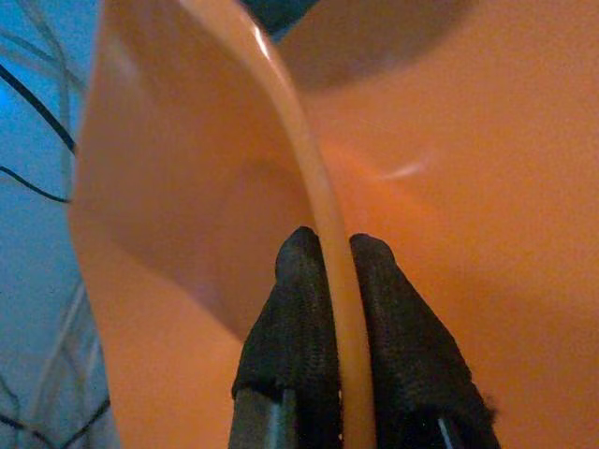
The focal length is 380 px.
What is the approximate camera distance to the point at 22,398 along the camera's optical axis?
0.42 metres

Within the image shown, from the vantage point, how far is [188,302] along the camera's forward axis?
194 mm

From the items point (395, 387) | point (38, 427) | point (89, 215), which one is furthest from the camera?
point (38, 427)

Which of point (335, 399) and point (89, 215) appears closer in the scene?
point (335, 399)

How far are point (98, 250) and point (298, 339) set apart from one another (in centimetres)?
18.2

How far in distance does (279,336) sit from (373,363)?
1.6 cm

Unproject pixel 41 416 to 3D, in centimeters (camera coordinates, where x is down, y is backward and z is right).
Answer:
(21.4, -43.2, -29.5)

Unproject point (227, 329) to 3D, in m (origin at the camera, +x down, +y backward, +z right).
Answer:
(0.050, -0.185, -0.037)

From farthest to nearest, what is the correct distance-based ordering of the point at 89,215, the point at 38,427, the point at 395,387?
the point at 38,427
the point at 89,215
the point at 395,387

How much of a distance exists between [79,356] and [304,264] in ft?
1.54

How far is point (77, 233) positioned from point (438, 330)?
0.666 ft

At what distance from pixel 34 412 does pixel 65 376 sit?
0.156 feet

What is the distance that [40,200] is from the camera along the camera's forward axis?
381 mm

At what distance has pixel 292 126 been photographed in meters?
0.07

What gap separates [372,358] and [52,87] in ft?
1.39

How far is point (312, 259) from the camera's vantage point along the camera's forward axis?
7.5cm

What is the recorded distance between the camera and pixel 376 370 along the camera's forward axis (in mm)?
62

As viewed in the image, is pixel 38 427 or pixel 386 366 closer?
pixel 386 366

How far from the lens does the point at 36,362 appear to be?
421 mm

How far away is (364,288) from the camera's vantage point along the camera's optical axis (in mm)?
71

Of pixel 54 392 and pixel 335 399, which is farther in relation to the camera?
pixel 54 392

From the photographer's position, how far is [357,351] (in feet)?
0.20

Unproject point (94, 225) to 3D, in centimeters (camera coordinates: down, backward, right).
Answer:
(0.0, -20.5, -11.2)
